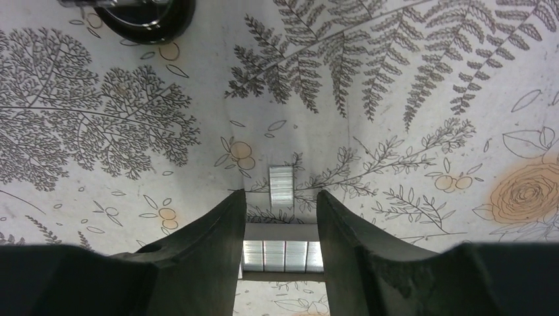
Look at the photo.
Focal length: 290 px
closer to camera (pixel (x=298, y=160) vs the staples at (x=283, y=256)): Pixel (x=298, y=160).
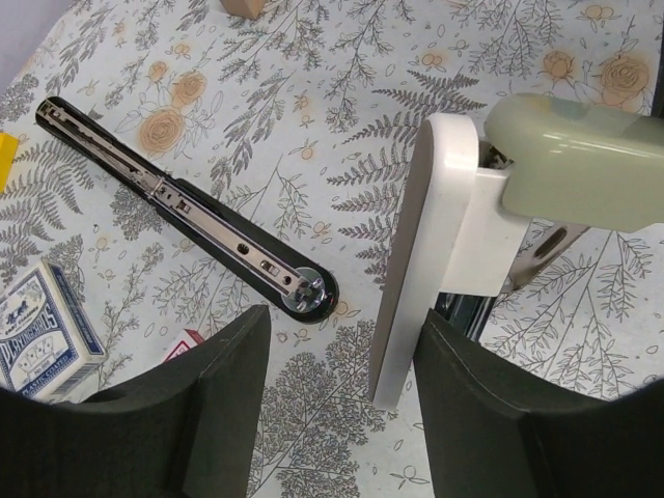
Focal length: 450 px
closer to camera (pixel (x=553, y=45) vs pixel (x=425, y=339)): Pixel (x=425, y=339).
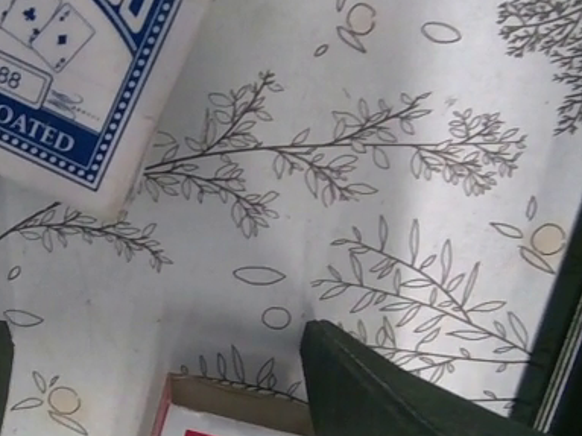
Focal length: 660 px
closer to camera (pixel (x=192, y=427) vs the blue playing-card box at (x=25, y=9)): The blue playing-card box at (x=25, y=9).
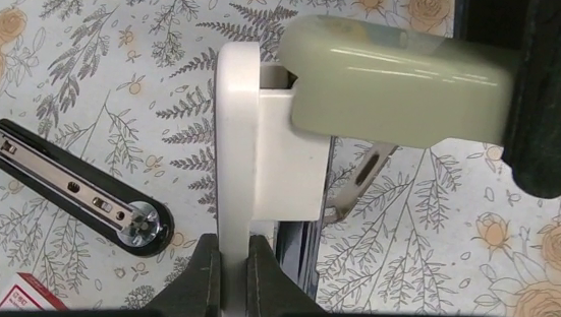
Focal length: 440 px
closer to camera (pixel (x=199, y=18) vs pixel (x=457, y=108)): Pixel (x=457, y=108).
